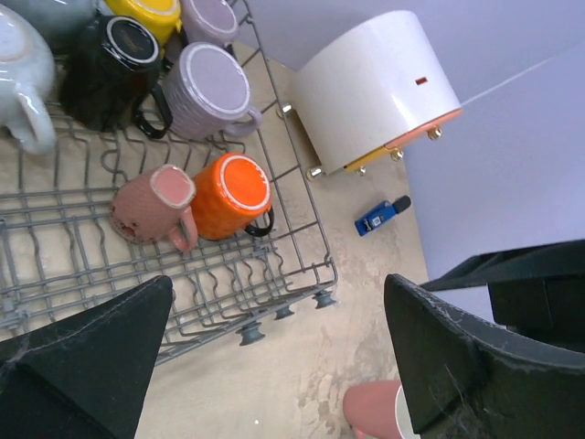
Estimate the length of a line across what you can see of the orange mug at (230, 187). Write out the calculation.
Actual size ≈ 9.5 cm
Edge pixels: (228, 154), (234, 232)
Size in the image = √((234 - 228)² + (232 - 154)²) = 78 px
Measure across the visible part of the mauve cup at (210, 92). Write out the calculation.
Actual size ≈ 10.4 cm
Edge pixels: (200, 43), (218, 131)
Size in the image = √((218 - 200)² + (131 - 43)²) = 90 px
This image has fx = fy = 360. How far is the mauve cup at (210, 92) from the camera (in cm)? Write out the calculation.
Depth = focal length · actual size / size in the image = 360 · 10.4 / 90 = 41.6 cm
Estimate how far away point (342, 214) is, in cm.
68.6
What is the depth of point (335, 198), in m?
0.685
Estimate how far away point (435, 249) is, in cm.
88.9
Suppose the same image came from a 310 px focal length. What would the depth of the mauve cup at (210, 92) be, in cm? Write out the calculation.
Depth = focal length · actual size / size in the image = 310 · 10.4 / 90 = 35.8 cm
